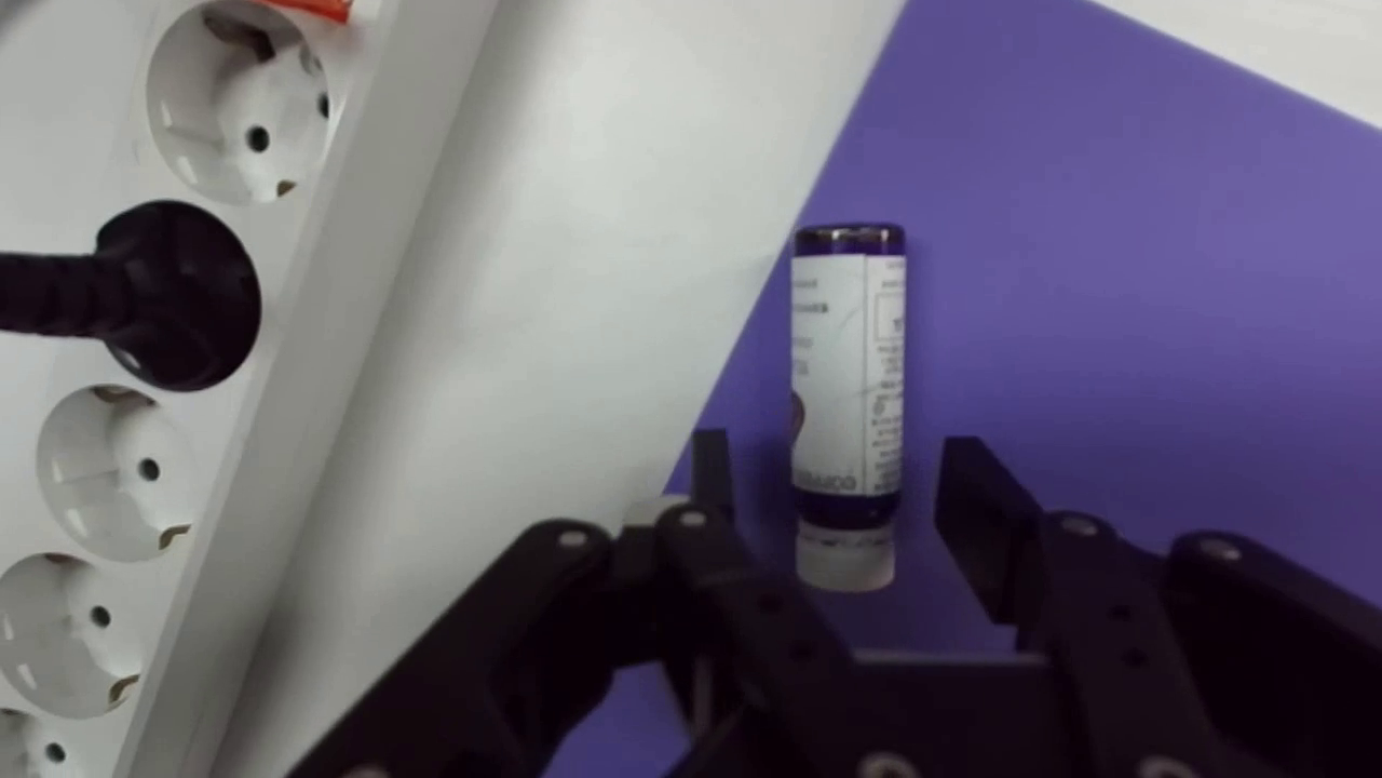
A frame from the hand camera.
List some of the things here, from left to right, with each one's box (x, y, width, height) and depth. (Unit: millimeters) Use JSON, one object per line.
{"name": "white power strip", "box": [0, 0, 497, 778], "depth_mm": 185}
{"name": "black power plug", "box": [0, 201, 262, 190], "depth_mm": 155}
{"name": "purple sheet", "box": [701, 0, 681, 650], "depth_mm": 174}
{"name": "small glass vial", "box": [790, 224, 117, 367], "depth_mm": 165}

